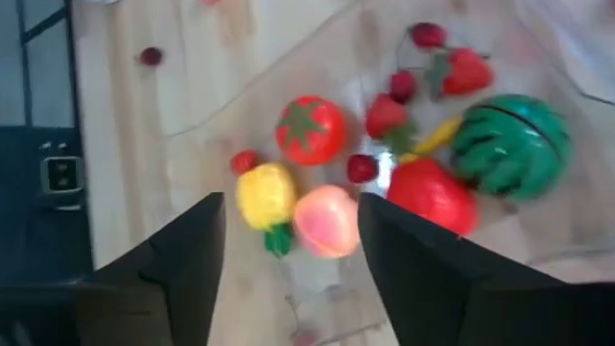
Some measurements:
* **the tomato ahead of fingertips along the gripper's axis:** 14.9 centimeters
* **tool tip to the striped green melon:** 14.6 centimeters
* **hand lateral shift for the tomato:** 2.1 centimeters right
